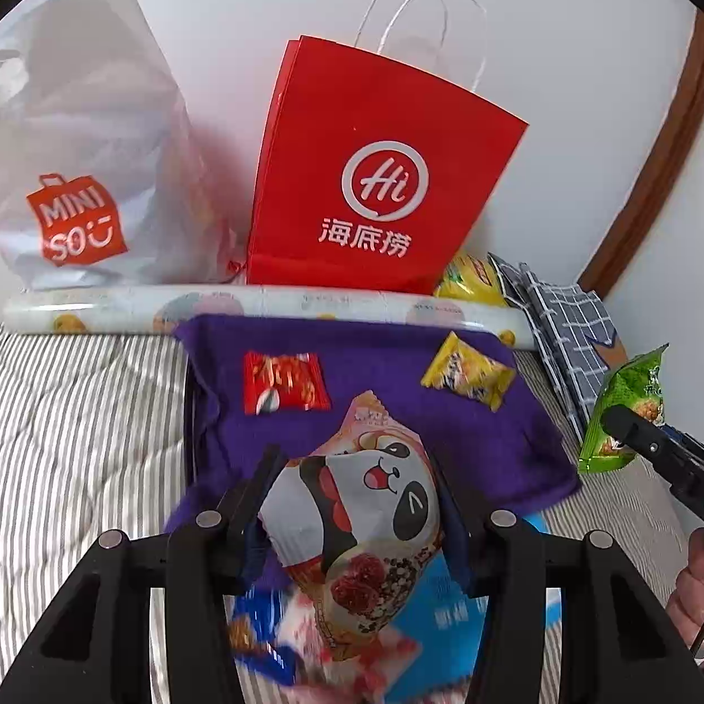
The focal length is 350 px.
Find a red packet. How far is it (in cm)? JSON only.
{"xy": [283, 382], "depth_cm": 26.2}
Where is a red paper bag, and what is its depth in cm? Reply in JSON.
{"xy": [372, 167], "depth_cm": 27.6}
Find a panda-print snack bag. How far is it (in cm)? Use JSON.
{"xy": [361, 513], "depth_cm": 7.8}
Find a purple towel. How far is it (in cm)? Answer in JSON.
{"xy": [394, 369], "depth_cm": 34.1}
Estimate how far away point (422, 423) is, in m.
0.31
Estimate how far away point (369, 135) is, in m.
0.25
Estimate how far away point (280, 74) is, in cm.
23.8
